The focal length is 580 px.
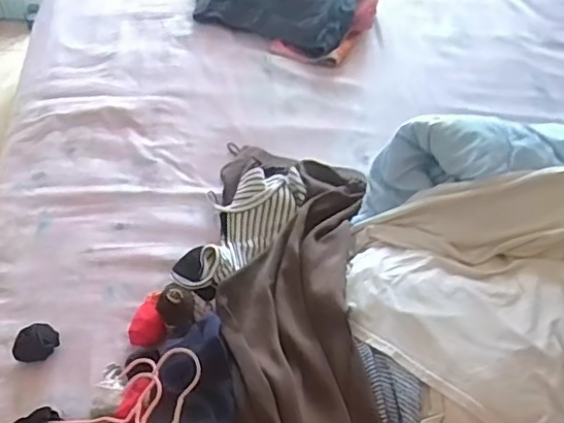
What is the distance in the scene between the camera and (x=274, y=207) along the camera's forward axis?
1.045m

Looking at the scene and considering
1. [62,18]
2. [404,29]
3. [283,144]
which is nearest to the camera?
[283,144]

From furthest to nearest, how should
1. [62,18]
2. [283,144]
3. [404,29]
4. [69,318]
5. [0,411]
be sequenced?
[404,29] > [62,18] > [283,144] > [69,318] > [0,411]

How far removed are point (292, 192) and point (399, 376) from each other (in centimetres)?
39.6

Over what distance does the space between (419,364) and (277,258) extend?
0.282 meters

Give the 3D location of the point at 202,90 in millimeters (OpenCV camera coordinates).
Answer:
(-176, -250, 1283)

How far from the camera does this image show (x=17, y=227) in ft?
3.259

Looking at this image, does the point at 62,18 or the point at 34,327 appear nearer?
the point at 34,327

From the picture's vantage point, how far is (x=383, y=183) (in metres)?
1.022

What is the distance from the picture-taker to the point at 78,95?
122.1 cm

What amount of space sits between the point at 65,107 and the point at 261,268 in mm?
554

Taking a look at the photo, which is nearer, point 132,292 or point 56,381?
point 56,381

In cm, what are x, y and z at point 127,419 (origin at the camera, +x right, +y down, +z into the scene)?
(-20.9, 28.3, 74.2)

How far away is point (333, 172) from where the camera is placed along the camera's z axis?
1091 millimetres

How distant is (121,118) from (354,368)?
2.272ft

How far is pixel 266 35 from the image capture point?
1.375 metres

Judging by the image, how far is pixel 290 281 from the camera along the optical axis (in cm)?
91.2

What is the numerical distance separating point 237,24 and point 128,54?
0.837 ft

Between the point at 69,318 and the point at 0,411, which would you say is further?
the point at 69,318

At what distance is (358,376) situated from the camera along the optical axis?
792 mm

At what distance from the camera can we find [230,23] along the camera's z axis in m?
1.392

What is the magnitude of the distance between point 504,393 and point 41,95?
101.1 cm

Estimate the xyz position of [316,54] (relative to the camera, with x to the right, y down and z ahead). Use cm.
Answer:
(5.9, -32.2, 133.9)
